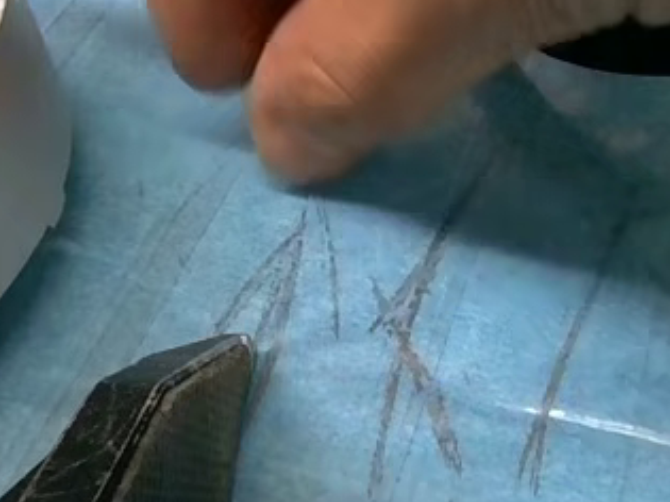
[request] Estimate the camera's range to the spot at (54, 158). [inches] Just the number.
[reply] 4.6
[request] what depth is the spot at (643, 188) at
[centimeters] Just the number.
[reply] 12.1
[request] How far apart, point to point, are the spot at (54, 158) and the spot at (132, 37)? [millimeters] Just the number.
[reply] 42
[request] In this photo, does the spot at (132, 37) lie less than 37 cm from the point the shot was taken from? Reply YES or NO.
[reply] YES.
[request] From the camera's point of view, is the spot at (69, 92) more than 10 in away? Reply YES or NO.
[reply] NO.
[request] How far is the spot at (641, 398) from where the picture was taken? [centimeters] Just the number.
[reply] 10.1
